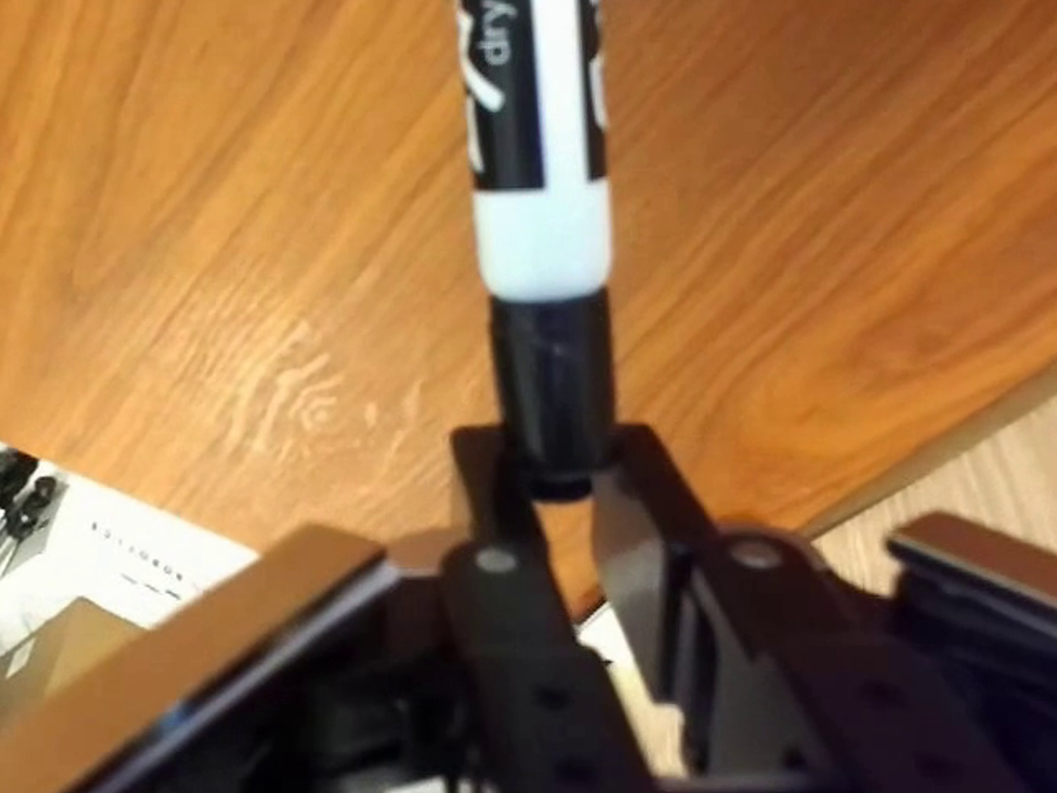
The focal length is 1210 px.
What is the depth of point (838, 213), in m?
0.275
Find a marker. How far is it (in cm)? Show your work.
Pixel: (563, 383)
Endpoints: (468, 133), (604, 124)
Size in pixels = √((604 - 468)² + (133 - 124)²) = 136 px
Physical size ≈ 1.6 cm
Depth = focal length × physical size / size in pixels = 1210 × 1.6 / 136 = 14.2 cm
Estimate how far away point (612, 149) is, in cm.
27.4
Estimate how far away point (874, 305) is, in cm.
29.2
